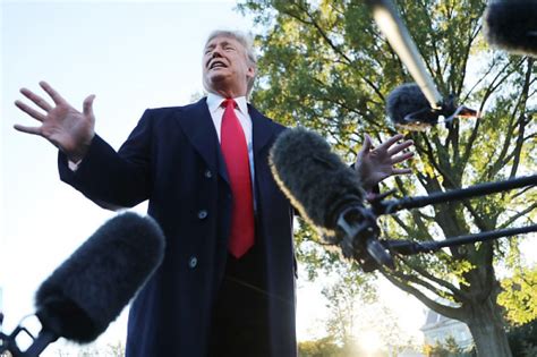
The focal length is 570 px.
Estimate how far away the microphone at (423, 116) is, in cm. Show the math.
Edges: (400, 85), (475, 117)
Real span across the line of sight ≈ 33.3 cm
Span in pixels = sqrt((475 - 400)^2 + (117 - 85)^2) = 82 px
Distance = focal length * real span / span in pixels = 570 * 33.3 / 82 = 231.5 cm
